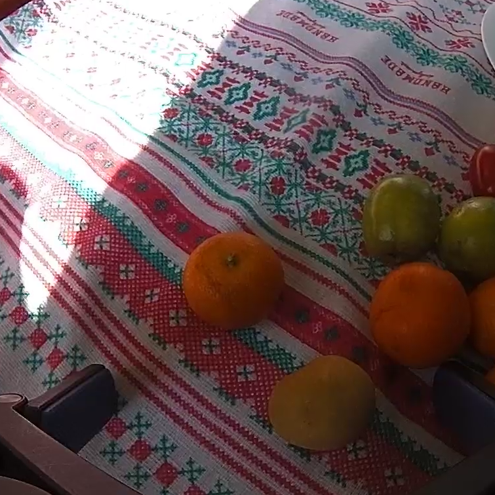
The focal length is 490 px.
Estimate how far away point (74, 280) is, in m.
0.17
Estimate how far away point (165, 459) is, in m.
0.14
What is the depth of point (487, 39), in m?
0.23
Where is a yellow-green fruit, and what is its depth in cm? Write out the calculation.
Location: (322, 411)
Opposite edges: (278, 435), (370, 377)
Apparent size = sqrt((370 - 278)^2 + (435 - 377)^2) = 109 px
True size ≈ 3.1 cm
Depth = focal length * true size / apparent size = 490 * 3.1 / 109 = 13.9 cm
